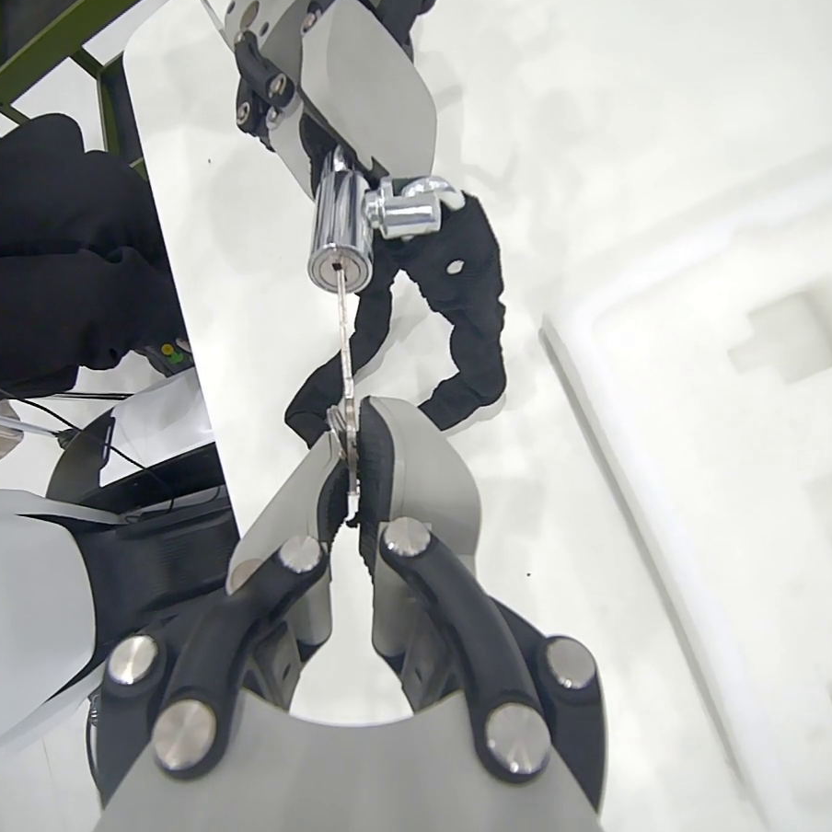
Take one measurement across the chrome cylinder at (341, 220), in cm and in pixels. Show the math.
Actual span: about 1.7 cm
Edge pixels: (314, 220), (368, 220)
Span in the image = 368 - 314 = 54 px
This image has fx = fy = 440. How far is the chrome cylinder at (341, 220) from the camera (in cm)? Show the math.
Depth = focal length * actual span / span in the image = 440 * 1.7 / 54 = 13.9 cm
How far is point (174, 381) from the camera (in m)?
0.703
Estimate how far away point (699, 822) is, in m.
0.234
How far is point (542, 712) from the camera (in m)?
0.065
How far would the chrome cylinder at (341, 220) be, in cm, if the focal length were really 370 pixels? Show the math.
Depth = focal length * actual span / span in the image = 370 * 1.7 / 54 = 11.6 cm
